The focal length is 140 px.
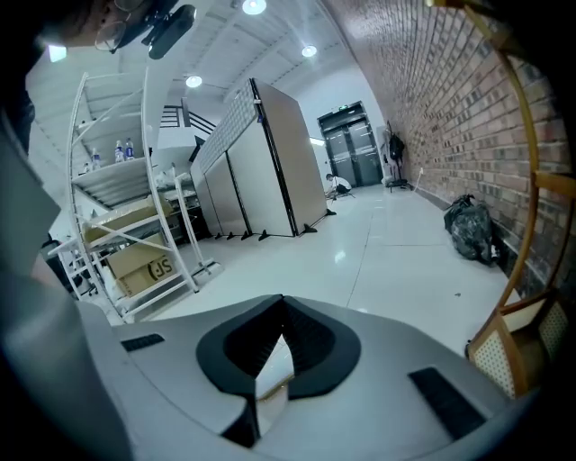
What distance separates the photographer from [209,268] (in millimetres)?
1021

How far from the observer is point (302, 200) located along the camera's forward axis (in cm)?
148.2

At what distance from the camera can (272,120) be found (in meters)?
1.160

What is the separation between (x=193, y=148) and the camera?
9.940 feet

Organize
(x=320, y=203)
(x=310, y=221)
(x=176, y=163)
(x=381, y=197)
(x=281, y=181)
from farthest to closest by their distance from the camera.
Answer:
(x=176, y=163)
(x=381, y=197)
(x=320, y=203)
(x=310, y=221)
(x=281, y=181)

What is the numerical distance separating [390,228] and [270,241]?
3.965 ft

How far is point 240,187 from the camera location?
179.1 centimetres

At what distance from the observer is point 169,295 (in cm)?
85.4

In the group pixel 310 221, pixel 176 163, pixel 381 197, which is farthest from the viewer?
pixel 176 163

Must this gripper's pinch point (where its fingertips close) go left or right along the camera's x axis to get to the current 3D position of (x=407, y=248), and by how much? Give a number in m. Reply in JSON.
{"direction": "right", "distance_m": 0.775}

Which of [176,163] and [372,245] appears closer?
[372,245]

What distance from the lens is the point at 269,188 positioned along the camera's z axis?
1401 mm

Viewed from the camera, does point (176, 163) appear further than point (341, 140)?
No

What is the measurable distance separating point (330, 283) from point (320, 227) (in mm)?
973

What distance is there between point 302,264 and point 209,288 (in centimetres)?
69.3

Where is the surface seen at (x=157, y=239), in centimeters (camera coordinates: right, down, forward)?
(-82.3, 7.4, 70.0)

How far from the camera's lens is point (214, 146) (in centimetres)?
184.0

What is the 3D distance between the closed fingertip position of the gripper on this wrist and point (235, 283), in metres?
0.886

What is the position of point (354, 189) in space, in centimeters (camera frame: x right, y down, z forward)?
(257.6, -142.1, 451.6)

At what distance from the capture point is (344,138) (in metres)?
4.462

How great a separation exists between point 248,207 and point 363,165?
4.907m

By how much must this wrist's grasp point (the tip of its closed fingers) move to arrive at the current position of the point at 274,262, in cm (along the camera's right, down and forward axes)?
(-5.6, 20.7, 91.9)

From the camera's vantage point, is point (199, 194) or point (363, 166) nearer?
point (199, 194)

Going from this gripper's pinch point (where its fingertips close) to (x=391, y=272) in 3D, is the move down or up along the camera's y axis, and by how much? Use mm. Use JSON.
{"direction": "down", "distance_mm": 163}

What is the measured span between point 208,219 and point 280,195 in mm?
2417

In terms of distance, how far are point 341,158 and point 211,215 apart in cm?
509.1

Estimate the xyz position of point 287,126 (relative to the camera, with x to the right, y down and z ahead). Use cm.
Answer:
(5.0, -116.8, 134.3)
